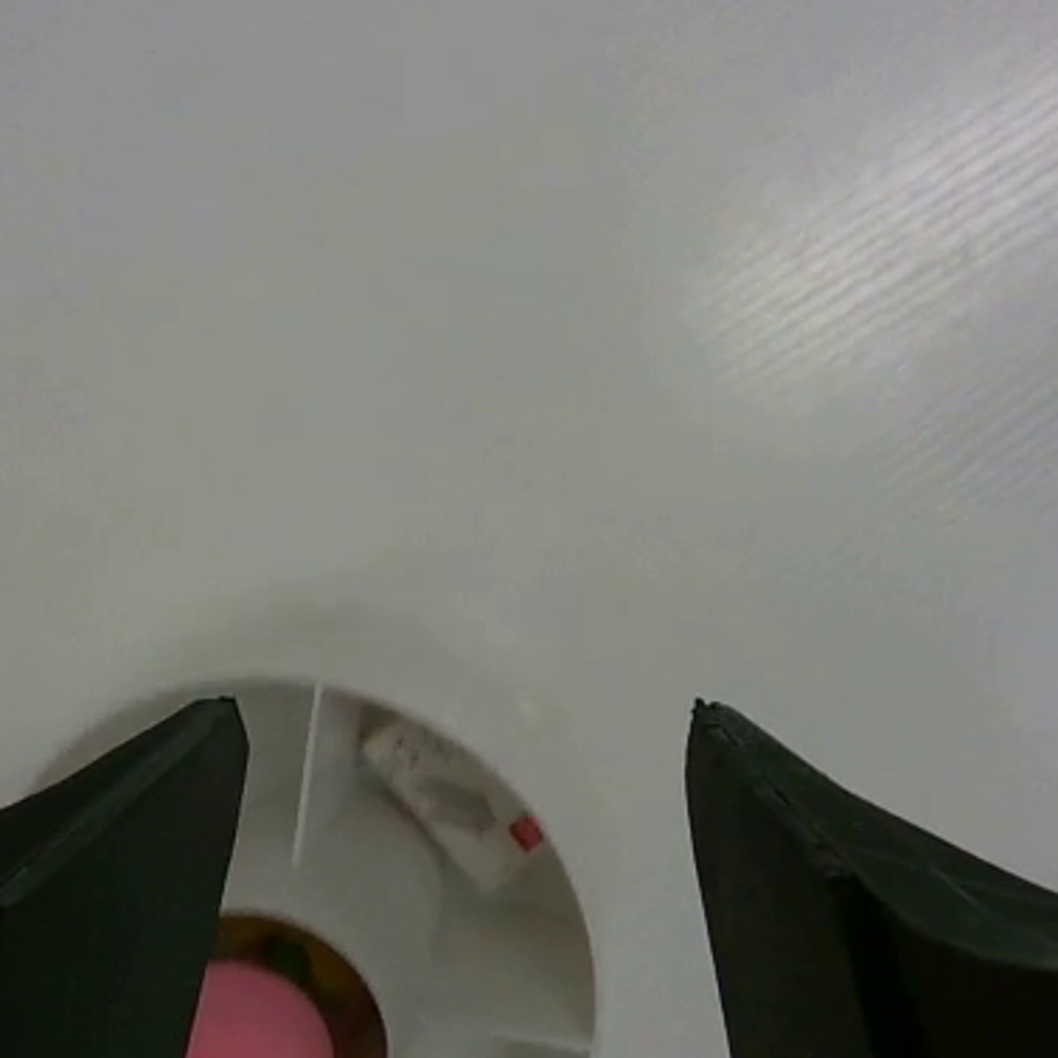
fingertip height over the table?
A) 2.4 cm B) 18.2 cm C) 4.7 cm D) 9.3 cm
B)
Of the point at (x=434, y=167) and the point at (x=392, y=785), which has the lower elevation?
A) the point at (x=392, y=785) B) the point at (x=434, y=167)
B)
